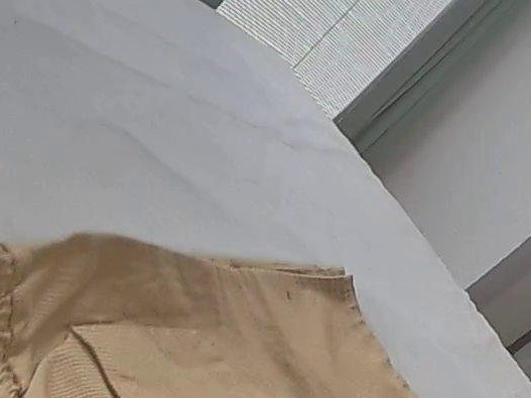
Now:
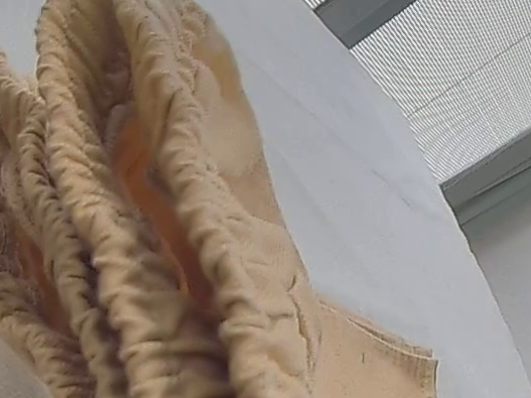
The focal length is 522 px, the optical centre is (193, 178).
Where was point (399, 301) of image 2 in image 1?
[285, 242]
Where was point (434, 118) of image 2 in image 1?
[324, 51]
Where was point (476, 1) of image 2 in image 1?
out of view
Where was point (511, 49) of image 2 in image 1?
out of view
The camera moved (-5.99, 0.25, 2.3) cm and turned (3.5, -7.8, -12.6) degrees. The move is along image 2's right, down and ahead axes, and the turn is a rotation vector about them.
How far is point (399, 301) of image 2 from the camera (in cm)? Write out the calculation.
In image 1: (285, 242)
Lens distortion: too large to triangulate
Depth by eye ≈ 50.3 cm
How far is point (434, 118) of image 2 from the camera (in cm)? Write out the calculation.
In image 1: (324, 51)
Lens distortion: too large to triangulate
Depth by eye ≈ 180.9 cm
